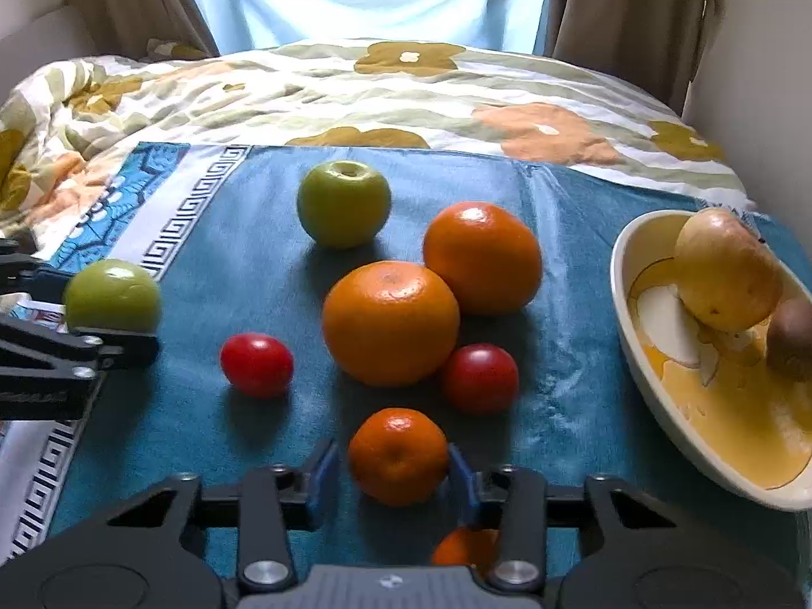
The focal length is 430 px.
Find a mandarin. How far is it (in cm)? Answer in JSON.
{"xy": [480, 248], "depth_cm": 18.2}
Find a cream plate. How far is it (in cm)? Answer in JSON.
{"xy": [648, 240], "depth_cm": 21.6}
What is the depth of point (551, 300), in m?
0.218
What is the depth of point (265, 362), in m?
0.175
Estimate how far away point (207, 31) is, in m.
1.140
